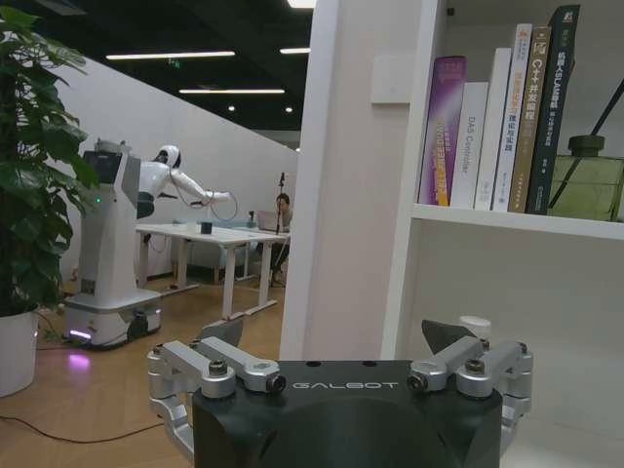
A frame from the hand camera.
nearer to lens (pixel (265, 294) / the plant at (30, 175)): The plant at (30, 175).
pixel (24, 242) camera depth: 1.78 meters.
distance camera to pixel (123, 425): 1.75 meters.
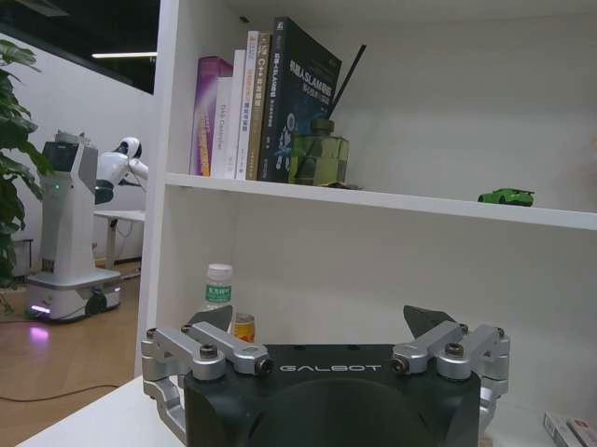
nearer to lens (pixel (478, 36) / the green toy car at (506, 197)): The green toy car at (506, 197).
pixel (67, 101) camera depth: 3.76 meters.
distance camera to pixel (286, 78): 0.58 meters.
